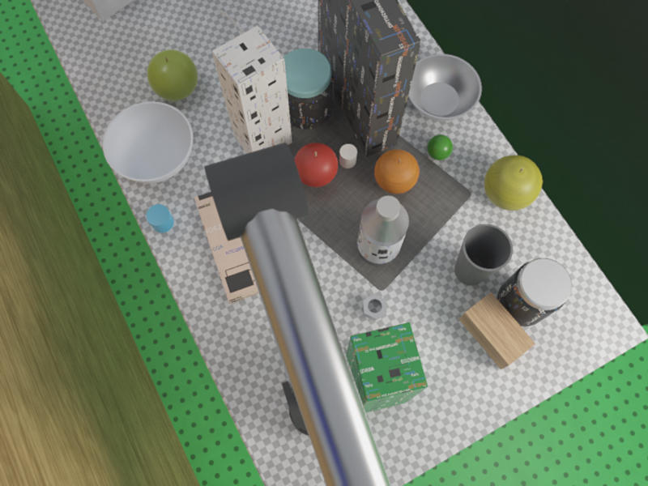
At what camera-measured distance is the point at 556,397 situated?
1.650 meters

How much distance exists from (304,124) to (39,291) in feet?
1.770

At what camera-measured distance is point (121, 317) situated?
5.534ft

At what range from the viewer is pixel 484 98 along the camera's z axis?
4.888ft

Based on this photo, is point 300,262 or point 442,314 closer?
point 300,262

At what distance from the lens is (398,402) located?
0.807 metres

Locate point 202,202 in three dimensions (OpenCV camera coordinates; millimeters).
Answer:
(-184, -62, 952)

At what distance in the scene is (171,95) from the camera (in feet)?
3.214

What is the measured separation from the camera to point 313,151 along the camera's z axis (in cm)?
92.6

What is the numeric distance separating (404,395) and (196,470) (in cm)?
103.5

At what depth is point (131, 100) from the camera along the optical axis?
1023mm

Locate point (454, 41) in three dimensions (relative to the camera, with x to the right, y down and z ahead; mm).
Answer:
(309, -478, 1496)

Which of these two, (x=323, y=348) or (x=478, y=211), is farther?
(x=478, y=211)

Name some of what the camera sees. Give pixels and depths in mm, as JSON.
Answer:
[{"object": "box", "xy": [254, 90], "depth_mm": 810}]

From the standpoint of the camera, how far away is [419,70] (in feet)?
3.321

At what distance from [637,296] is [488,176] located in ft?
1.954

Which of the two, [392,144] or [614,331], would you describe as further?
[392,144]

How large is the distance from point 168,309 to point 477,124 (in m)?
1.048
